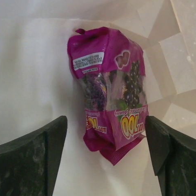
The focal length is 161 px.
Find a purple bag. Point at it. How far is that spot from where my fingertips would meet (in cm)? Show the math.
Where the fingertips would meet: pixel (106, 118), depth ≈ 14.9 cm
Purple bag: pixel (109, 81), depth ≈ 19.1 cm
Ahead = object depth - fingertip depth = 19.1 - 14.9 = 4.2 cm
Right of the fingertips ≈ 0.2 cm
Down from the fingertips ≈ -3.8 cm
Distance = sqrt(ahead^2 + right^2 + down^2) = sqrt(4.2^2 + 0.2^2 + (-3.8)^2) = 5.7 cm
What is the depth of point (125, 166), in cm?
30.2
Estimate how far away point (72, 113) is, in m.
0.216
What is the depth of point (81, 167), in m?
0.218
